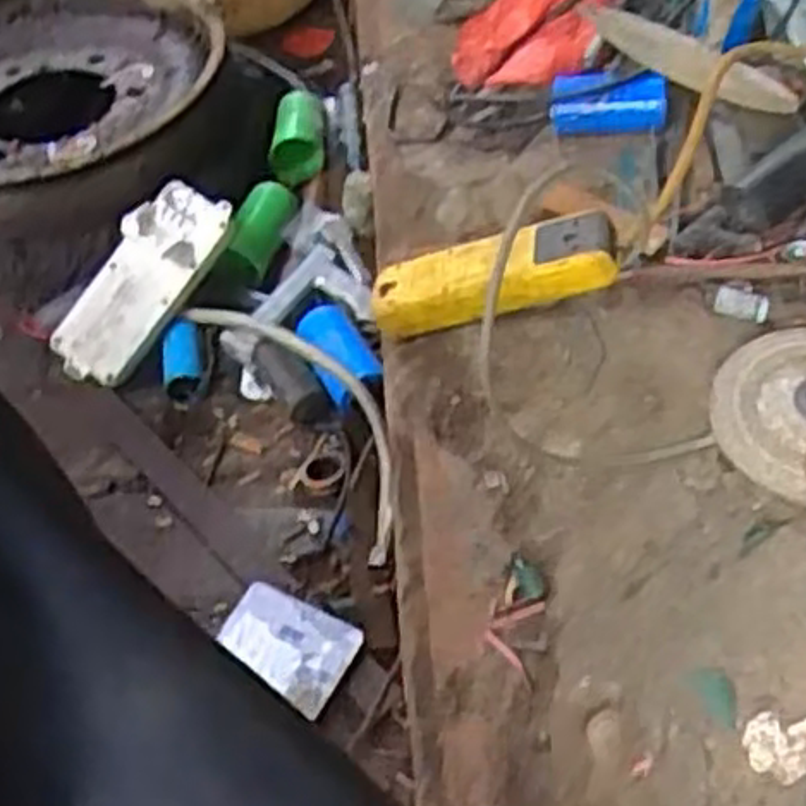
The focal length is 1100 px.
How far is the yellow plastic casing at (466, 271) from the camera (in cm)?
82.3
